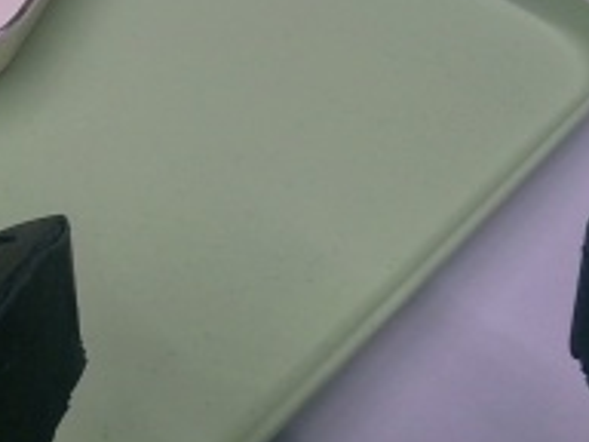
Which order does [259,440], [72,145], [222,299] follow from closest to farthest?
[259,440] → [222,299] → [72,145]

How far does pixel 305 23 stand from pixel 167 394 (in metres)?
0.136

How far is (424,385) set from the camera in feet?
0.486

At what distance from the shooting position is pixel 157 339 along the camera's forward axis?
0.144 meters

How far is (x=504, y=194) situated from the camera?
17.3cm

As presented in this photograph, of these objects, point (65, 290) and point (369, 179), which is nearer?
point (65, 290)

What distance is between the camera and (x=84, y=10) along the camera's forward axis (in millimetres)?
209

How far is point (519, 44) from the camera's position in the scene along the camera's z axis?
0.751 ft

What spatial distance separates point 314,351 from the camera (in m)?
0.148

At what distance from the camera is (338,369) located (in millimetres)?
147

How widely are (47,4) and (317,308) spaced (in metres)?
0.134

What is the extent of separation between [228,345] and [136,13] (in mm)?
121

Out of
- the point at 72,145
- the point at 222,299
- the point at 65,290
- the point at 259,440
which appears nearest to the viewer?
the point at 65,290

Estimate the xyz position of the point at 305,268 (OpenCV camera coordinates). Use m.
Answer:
(0.002, 0.011, 0.161)

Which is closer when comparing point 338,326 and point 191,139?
point 338,326

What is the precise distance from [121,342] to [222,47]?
105 millimetres

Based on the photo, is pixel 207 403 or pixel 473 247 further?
pixel 473 247

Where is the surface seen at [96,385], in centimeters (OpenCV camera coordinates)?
(-4.1, 3.4, 13.5)

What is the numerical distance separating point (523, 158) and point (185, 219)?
0.098 meters

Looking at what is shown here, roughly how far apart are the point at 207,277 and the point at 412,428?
0.183ft

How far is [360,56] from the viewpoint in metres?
0.214

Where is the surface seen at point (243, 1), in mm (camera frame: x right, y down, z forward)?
(-17, -75, 224)

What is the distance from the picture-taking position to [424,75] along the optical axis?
212 millimetres
